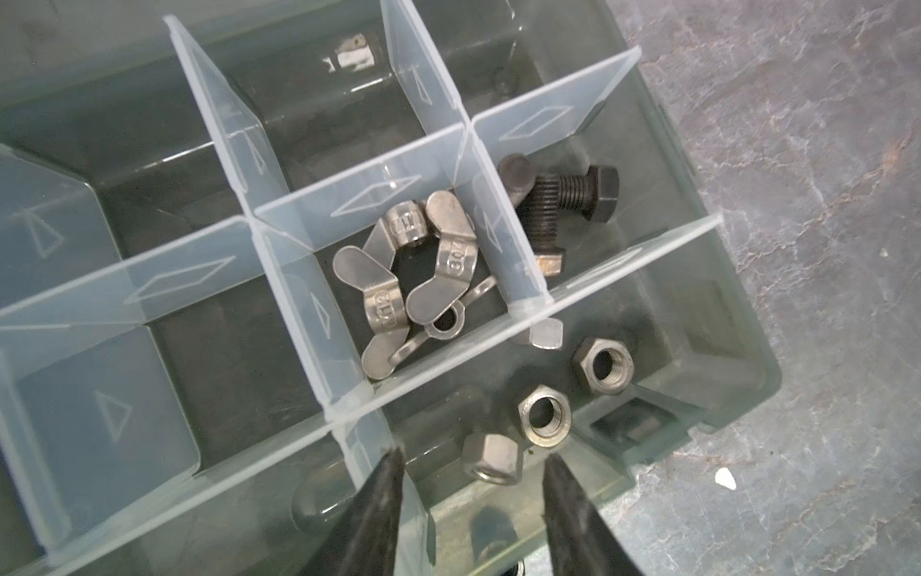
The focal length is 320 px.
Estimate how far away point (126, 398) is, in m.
0.11
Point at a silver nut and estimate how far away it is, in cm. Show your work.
Pixel: (602, 358)
Edges: (575, 366), (633, 366)
Apparent span = 633 − 575 = 58 px
Real span ≈ 2.7 cm
Distance from the camera = focal length × real span / apparent span = 320 × 2.7 / 58 = 14.9 cm
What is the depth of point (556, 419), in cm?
14.6
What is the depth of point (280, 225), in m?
0.10
